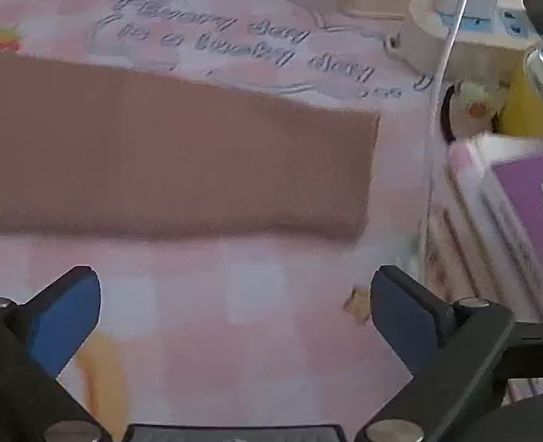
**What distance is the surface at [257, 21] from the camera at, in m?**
Approx. 0.337 meters

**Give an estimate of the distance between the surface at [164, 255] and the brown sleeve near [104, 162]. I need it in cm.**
Approx. 5.7 centimeters

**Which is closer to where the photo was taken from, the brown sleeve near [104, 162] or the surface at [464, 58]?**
The brown sleeve near [104, 162]

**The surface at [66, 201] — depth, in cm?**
Approx. 23.4 centimeters

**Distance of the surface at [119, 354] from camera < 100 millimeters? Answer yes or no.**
No

